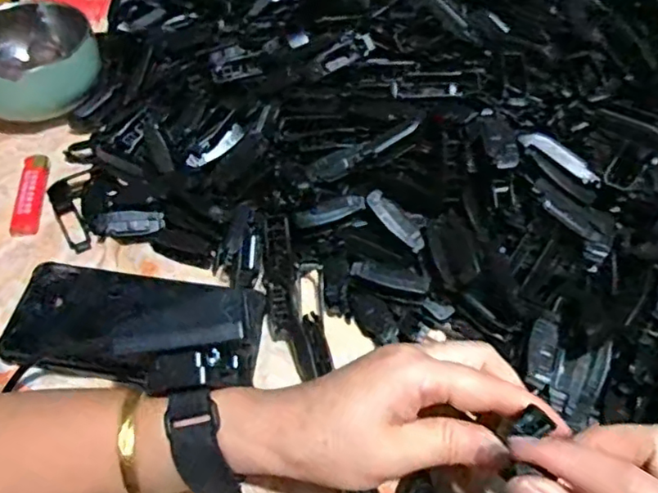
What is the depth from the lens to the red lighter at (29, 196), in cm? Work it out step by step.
Opposite edges: (38, 155), (22, 237)
Actual span across the line of sight ≈ 6.7 cm
Span in the image = √((38 − 22)² + (237 − 155)²) = 84 px
Focal length ≈ 580 px
Distance = focal length × actual span ÷ span in the image = 580 × 6.7 ÷ 84 = 46.3 cm
